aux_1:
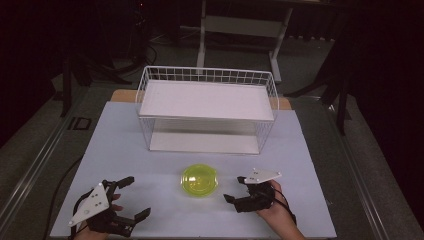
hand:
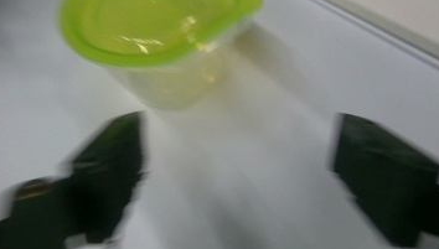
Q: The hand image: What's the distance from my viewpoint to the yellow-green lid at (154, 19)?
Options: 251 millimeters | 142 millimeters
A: 142 millimeters
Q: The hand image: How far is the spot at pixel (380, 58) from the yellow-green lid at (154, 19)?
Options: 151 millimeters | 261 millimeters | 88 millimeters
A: 151 millimeters
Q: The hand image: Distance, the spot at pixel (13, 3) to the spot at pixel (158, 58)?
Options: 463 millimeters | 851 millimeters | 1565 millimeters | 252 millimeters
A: 252 millimeters
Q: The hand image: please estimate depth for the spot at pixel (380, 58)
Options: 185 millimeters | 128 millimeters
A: 185 millimeters
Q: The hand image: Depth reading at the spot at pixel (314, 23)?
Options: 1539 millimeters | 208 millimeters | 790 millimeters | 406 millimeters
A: 208 millimeters
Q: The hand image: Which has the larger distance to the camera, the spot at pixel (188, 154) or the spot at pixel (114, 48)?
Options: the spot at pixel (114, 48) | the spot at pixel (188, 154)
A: the spot at pixel (188, 154)
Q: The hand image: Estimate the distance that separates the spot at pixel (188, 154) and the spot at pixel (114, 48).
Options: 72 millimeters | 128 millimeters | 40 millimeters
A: 72 millimeters
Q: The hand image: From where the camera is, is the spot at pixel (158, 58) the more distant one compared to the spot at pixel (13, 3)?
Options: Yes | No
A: No
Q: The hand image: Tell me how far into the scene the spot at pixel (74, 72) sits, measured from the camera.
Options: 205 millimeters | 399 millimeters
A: 205 millimeters
